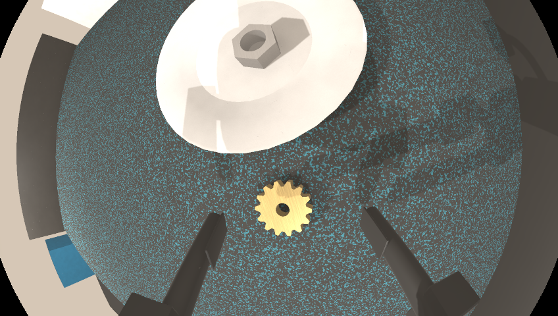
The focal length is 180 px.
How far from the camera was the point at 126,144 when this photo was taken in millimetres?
213

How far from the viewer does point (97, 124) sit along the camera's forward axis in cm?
24.6

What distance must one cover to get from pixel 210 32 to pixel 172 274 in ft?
1.068

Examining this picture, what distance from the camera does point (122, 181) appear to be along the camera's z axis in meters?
0.219

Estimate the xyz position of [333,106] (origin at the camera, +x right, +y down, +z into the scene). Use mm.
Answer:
(40, -38, 127)

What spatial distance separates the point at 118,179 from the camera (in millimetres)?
222

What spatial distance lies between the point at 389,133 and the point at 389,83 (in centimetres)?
4.7

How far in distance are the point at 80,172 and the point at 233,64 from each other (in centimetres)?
50.8

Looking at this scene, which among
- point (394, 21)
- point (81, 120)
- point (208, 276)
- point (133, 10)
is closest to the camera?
point (394, 21)

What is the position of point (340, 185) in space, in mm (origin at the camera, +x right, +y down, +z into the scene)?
(52, 23, 149)

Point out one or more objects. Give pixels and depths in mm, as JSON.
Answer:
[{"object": "nut", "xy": [252, 38], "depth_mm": 151}, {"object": "plate", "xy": [256, 97], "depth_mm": 160}, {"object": "gear", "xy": [279, 216], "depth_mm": 149}]

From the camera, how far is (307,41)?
0.488 feet

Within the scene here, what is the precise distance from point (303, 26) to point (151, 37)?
0.816ft

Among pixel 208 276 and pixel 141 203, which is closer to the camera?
pixel 208 276

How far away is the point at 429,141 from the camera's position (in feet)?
0.424

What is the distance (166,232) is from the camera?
195mm

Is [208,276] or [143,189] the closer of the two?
[208,276]

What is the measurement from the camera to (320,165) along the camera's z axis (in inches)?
6.01
